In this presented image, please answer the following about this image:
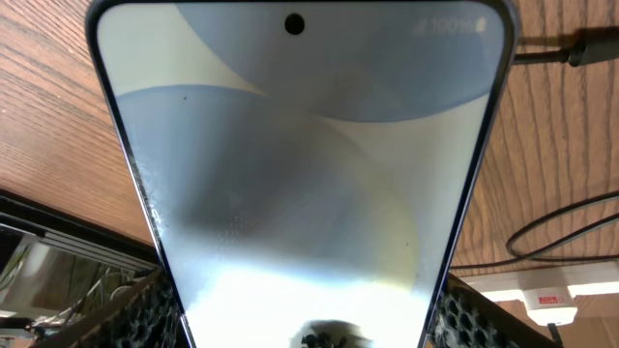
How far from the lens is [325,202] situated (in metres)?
0.071

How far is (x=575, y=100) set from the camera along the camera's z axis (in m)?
0.166

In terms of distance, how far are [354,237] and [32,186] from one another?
319 mm

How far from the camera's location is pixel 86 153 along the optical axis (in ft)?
0.740

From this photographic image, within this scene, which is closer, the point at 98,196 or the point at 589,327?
the point at 98,196

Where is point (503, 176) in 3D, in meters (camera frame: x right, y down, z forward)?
(0.142, 0.001, 0.229)

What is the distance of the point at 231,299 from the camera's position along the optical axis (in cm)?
8.7

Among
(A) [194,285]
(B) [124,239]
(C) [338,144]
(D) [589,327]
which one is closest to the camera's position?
(C) [338,144]

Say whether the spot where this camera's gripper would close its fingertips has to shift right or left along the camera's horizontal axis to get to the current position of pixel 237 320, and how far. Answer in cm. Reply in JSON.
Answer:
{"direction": "left", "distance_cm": 2.0}

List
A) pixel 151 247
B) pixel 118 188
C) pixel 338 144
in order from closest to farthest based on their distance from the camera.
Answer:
pixel 338 144
pixel 118 188
pixel 151 247

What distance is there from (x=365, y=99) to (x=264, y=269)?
0.164 feet

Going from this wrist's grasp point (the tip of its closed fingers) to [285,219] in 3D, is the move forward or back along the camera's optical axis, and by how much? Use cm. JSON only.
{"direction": "back", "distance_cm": 2.1}

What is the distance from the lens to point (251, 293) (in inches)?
3.39

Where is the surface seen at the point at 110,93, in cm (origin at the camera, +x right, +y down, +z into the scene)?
(-3.9, -1.6, 6.0)

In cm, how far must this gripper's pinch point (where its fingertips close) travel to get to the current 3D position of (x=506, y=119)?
15.7

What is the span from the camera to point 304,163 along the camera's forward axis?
0.067m

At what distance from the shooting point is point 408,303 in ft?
0.282

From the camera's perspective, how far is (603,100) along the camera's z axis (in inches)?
6.52

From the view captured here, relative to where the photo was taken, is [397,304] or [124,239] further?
[124,239]

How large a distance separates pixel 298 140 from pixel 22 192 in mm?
339

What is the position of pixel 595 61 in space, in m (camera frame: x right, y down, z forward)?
(0.126, -0.050, 0.138)

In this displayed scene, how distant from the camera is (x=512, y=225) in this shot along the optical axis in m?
0.297

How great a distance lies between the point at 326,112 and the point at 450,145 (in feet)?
0.084

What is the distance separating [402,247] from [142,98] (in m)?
0.066

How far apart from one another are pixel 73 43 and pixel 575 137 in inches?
11.18

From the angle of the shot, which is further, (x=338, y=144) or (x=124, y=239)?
(x=124, y=239)

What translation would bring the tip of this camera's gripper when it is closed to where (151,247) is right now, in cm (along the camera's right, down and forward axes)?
(-19.6, 5.7, 29.1)
